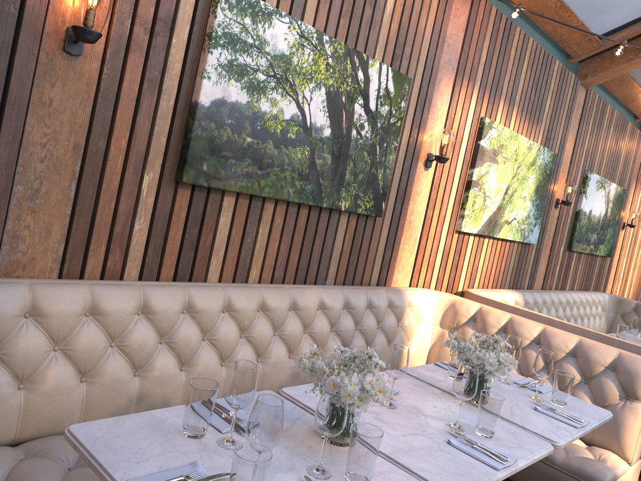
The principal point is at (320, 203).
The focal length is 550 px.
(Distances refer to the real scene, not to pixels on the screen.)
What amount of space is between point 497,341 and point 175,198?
1702 mm

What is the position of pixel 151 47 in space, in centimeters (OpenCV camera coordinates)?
(-77, -71, 253)

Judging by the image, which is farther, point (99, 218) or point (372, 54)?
point (372, 54)

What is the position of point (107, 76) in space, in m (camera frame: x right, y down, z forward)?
(-0.93, -0.55, 2.41)

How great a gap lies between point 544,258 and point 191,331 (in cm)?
488

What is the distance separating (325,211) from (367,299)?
2.22 ft

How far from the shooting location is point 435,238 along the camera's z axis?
4.56 meters

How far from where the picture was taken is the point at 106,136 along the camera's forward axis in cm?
245

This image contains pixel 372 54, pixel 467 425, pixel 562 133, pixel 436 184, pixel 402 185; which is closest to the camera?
pixel 467 425

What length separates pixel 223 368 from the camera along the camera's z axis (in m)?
2.81

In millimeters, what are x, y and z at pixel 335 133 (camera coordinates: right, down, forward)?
(94, -430, 3406)

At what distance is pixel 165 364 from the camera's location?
2.53 m

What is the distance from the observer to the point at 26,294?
2162 millimetres

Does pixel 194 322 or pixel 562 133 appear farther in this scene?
pixel 562 133

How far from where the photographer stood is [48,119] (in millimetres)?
2283

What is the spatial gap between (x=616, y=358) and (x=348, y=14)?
2708 millimetres

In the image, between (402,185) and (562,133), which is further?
(562,133)

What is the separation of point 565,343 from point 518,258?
223 cm

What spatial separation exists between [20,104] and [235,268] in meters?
1.40

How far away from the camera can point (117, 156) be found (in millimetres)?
2507

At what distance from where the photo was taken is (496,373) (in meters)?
2.39

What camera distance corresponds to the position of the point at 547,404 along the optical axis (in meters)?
2.66

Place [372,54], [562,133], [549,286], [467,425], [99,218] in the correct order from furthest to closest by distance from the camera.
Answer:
[549,286] → [562,133] → [372,54] → [99,218] → [467,425]
